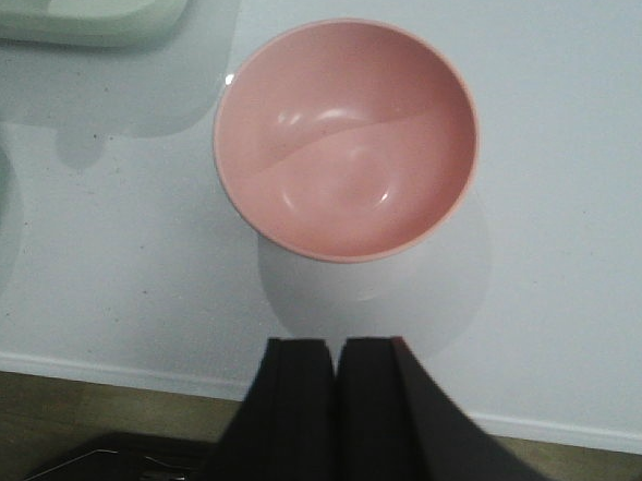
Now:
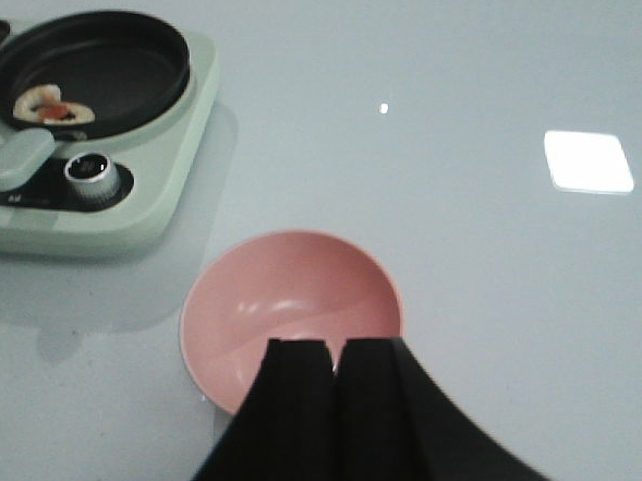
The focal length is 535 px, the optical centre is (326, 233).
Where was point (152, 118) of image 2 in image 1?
out of view
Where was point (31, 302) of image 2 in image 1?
[41, 98]
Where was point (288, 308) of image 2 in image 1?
[337, 116]
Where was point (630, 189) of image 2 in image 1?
out of view
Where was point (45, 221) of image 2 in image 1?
[36, 2]
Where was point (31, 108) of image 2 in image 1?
out of view
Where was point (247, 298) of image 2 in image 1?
[289, 103]
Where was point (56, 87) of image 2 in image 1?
out of view
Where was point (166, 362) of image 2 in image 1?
[200, 173]
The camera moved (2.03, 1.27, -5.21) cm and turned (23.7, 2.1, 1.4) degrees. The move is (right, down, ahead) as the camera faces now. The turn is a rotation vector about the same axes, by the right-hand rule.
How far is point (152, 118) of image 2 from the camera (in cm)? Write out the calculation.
In image 1: out of view, so can't triangulate
Estimated depth ~ 43.9 cm
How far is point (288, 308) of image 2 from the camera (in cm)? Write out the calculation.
In image 1: (337, 116)
Lens distortion: small
With the camera's turn undone = (337, 116) rotated by (-23.7, -2.1, -1.4) degrees = (317, 341)
Parallax in y = 341 - 308 = 33 px
Pixels from centre = 341 - 233 = 108 px
Depth = (focal length * move down - pixels from centre * move ahead) / parallax = (535 * 1.27 - 108 * (-5.21)) / 33 = (679.45 - (-562.68)) / 33 = 1242.13 / 33 = 37.6 cm
